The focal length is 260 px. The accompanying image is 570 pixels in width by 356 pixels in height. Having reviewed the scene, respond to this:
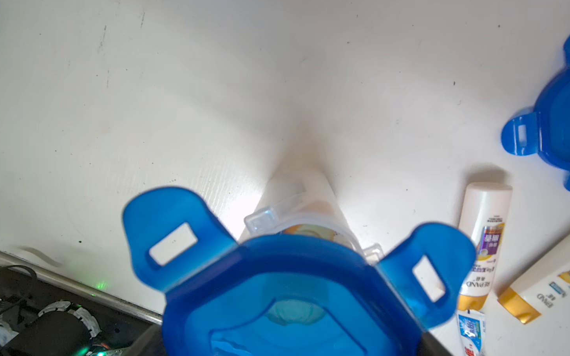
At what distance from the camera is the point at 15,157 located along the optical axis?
0.264m

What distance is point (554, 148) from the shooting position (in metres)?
0.224

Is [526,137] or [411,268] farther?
[526,137]

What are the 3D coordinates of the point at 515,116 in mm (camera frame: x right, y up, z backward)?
(200, 50, -227)

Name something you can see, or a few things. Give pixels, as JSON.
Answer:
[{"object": "raised lid", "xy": [280, 324]}]

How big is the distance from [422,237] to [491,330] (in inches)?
12.09

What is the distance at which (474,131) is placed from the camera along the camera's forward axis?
9.14 inches

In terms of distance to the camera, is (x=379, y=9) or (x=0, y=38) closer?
(x=379, y=9)

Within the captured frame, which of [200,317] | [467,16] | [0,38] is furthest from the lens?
[0,38]

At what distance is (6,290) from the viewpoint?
28.5cm

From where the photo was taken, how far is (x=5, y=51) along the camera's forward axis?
0.241 meters

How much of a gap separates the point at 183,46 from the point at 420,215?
0.260 metres

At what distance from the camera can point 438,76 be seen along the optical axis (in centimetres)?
22.3

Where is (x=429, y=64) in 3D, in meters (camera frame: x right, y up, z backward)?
(0.120, 0.088, -0.222)

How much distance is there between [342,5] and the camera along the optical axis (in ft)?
0.709

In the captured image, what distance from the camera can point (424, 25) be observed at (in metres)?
0.216

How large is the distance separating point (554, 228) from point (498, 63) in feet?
0.535

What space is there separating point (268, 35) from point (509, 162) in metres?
0.238
